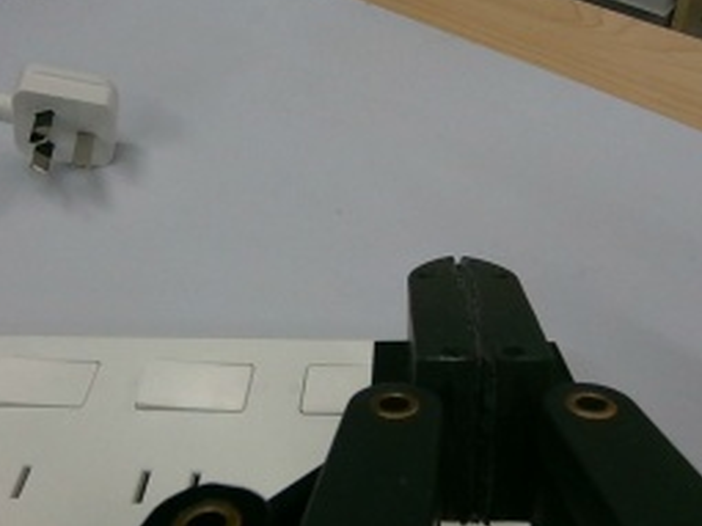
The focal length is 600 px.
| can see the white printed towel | No. |
